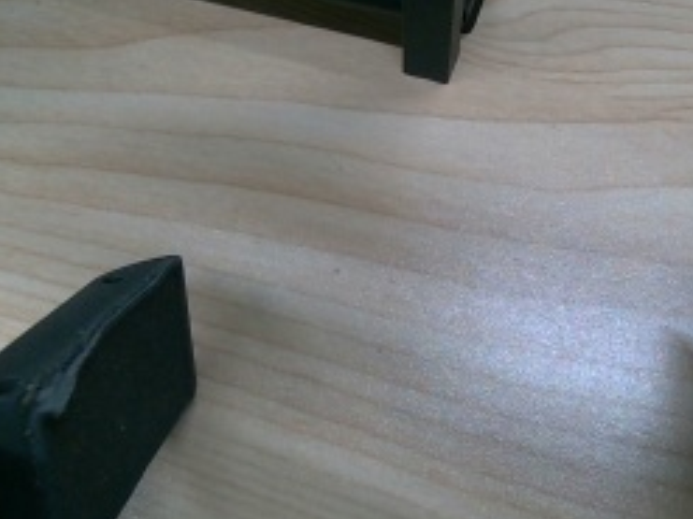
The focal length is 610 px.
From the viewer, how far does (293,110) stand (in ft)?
0.56

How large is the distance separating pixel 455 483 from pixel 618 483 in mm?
35

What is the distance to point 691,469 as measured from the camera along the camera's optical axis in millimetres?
126

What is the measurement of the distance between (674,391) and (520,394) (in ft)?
0.11

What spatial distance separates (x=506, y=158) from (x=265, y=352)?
0.08 metres

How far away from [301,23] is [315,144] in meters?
0.04

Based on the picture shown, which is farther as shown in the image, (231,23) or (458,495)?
(231,23)

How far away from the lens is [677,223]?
0.474 ft

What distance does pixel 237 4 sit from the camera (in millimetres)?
186

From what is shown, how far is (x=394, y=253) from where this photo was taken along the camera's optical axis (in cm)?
15.3

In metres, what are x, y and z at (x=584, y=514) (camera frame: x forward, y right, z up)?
(0.127, 0.051, -0.055)

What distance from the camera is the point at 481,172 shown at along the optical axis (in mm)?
157

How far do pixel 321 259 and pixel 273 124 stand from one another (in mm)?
42

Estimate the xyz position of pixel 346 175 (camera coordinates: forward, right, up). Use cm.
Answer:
(16.2, 0.0, 2.2)

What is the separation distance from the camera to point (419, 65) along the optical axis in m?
0.16

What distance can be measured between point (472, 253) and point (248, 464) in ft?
0.23

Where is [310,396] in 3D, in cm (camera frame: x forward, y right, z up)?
(14.4, -0.8, -3.2)

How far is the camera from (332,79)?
17.3cm

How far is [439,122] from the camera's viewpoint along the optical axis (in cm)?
16.4
